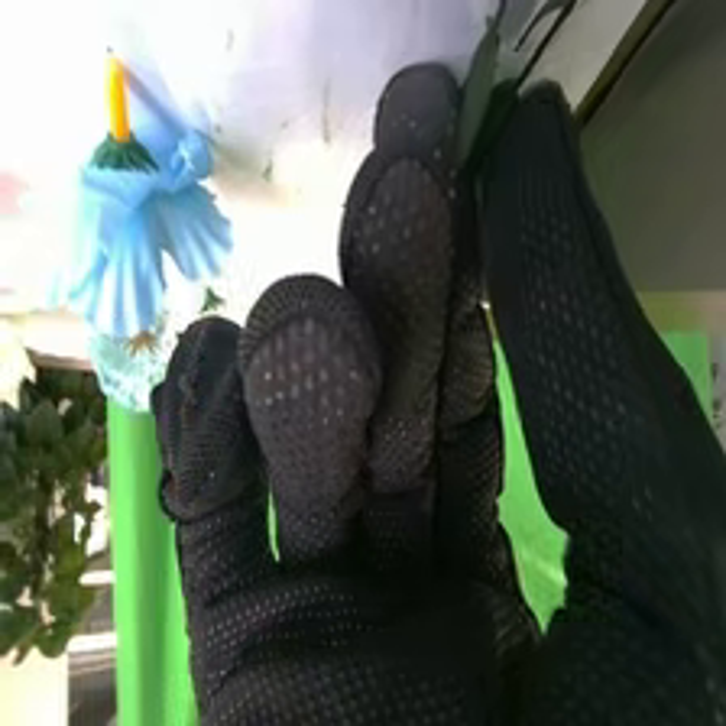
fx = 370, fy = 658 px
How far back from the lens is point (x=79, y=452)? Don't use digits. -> Eight feet.
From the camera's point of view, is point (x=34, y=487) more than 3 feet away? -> Yes.
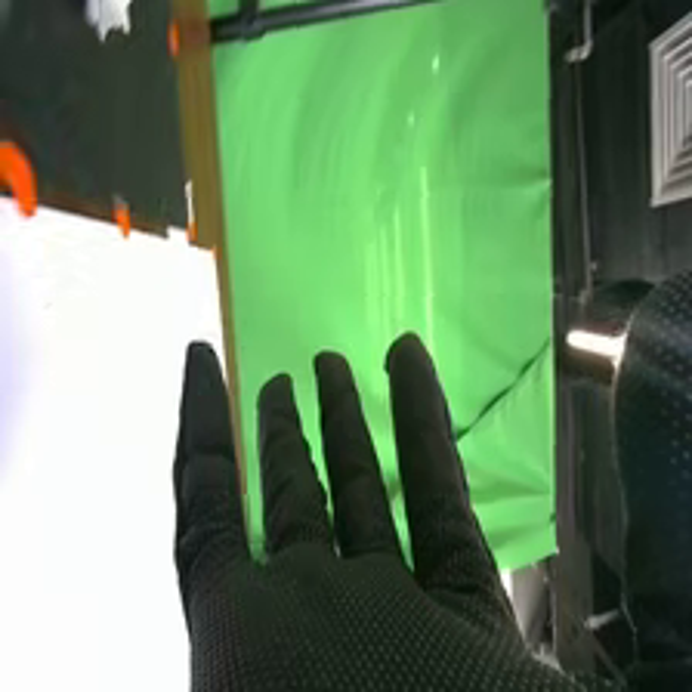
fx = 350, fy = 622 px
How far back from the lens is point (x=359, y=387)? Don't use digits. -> Four feet.
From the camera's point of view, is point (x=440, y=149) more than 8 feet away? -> No.
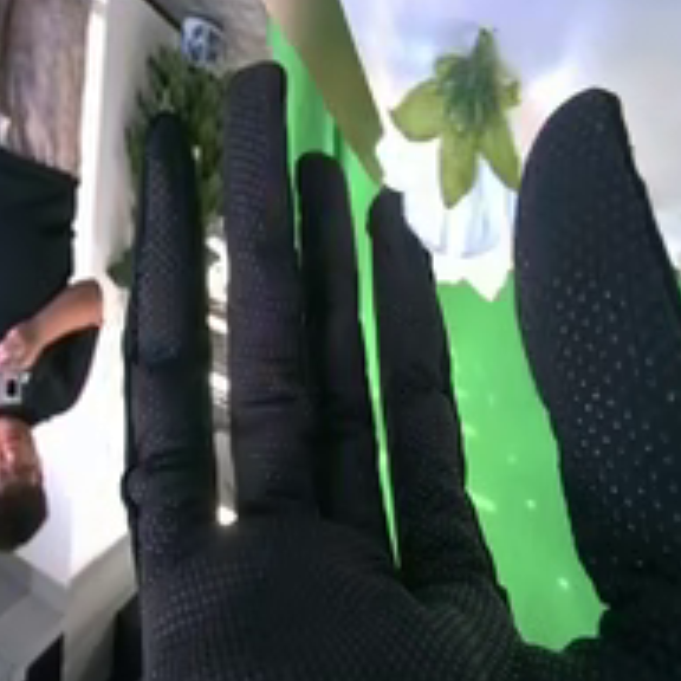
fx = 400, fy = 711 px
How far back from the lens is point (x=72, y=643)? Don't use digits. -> Nine feet.
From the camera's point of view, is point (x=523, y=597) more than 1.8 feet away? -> Yes.
